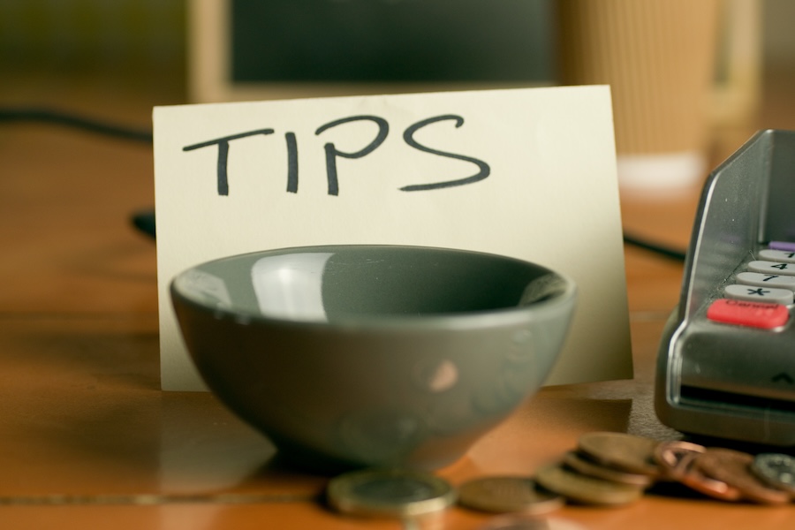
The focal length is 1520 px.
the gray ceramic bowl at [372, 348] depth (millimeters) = 283
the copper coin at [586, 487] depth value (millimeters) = 309
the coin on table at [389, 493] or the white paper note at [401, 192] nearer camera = coin on table
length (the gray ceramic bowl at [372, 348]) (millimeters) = 74
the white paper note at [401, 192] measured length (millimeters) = 123
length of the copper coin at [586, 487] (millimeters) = 22
